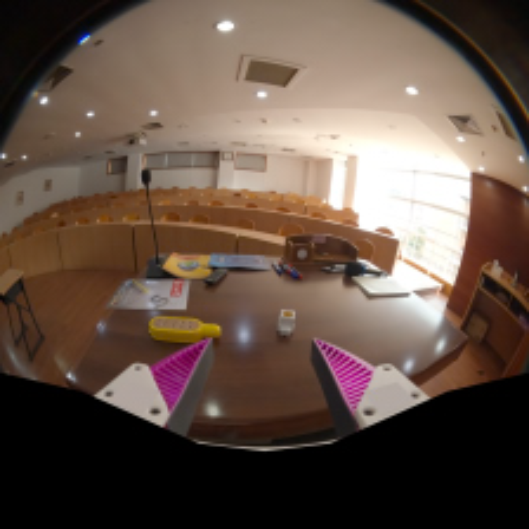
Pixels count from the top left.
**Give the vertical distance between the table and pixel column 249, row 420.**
0.000 m

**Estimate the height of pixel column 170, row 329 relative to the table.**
0.036 m

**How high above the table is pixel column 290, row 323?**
0.021 m

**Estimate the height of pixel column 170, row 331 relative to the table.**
0.032 m

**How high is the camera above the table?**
0.347 m

